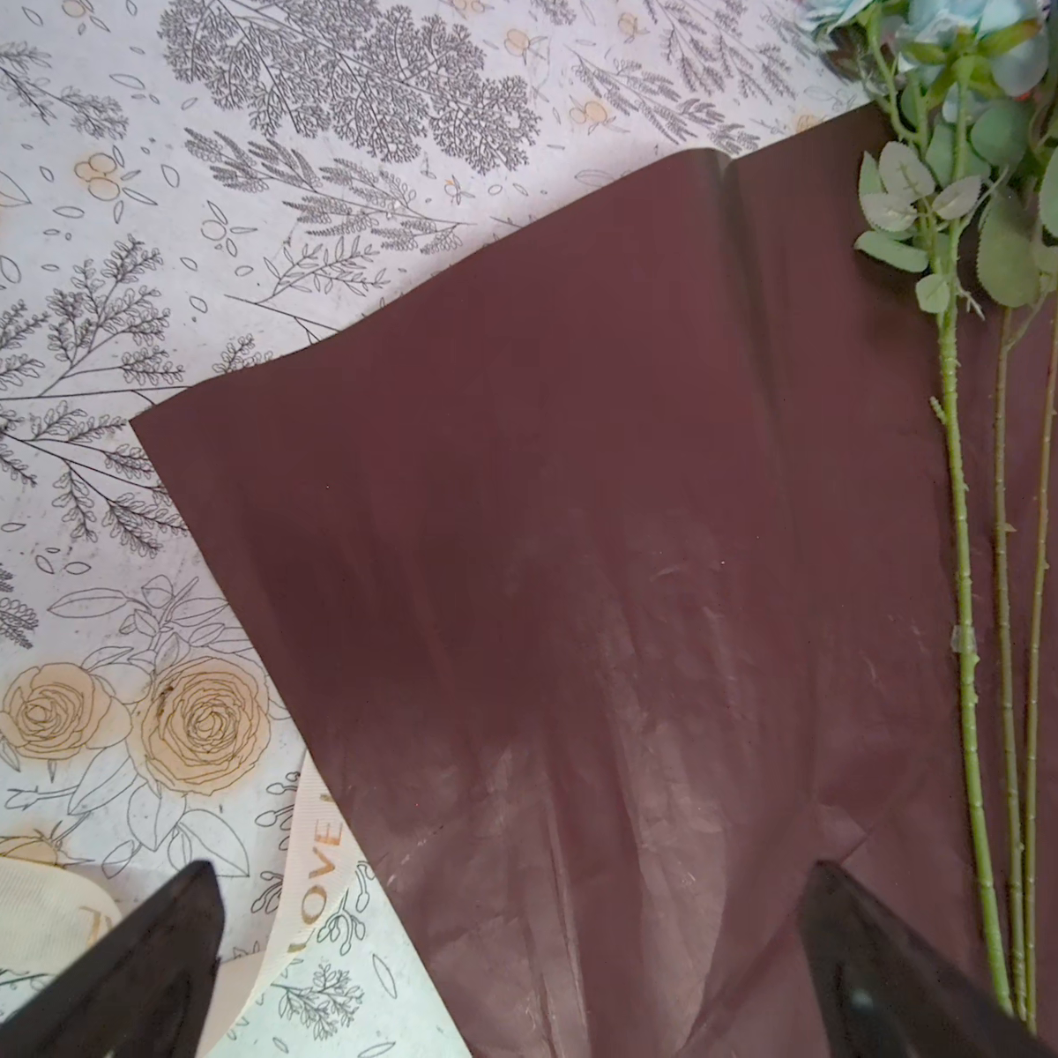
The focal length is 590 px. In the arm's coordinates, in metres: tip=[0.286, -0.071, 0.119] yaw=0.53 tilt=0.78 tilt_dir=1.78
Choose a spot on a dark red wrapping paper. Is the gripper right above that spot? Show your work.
Dark red wrapping paper: at (571, 531)
Where the gripper would land: (412, 810)
Error right in the picture ≈ 0.058 m
Error up in the picture ≈ 0.093 m
Picture right, in the arm's axes = (cos(yaw), sin(yaw)) = (cos(0.53), sin(0.53)) = (0.863, 0.506)
Picture up, in the arm's axes = (-sin(yaw), cos(yaw)) = (-0.506, 0.863)
Move = error right * picture right + error up * picture up = 0.058 * (0.863, 0.506) + 0.093 * (-0.506, 0.863) = (0.003, 0.110) m
New position = tip + move = (0.286, -0.071) + (0.003, 0.110) = (0.289, 0.039) m
Distance to move = sqrt(0.003^2 + 0.110^2) = 0.110 m
Lined up (within 0.02 m)? 0.110 >= 0.02, so no
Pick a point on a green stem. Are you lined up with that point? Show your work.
Green stem: at (1007, 339)
Where the gripper would land: (412, 810)
Error right in the picture ≈ 0.326 m
Error up in the picture ≈ 0.220 m
Picture right, in the arm's axes = (cos(yaw), sin(yaw)) = (cos(0.53), sin(0.53)) = (0.863, 0.506)
Picture up, in the arm's axes = (-sin(yaw), cos(yaw)) = (-0.506, 0.863)
Move = error right * picture right + error up * picture up = 0.326 * (0.863, 0.506) + 0.220 * (-0.506, 0.863) = (0.170, 0.355) m
New position = tip + move = (0.286, -0.071) + (0.170, 0.355) = (0.456, 0.284) m
Distance to move = sqrt(0.170^2 + 0.355^2) = 0.394 m
Lined up (within 0.02 m)? 0.394 >= 0.02, so no
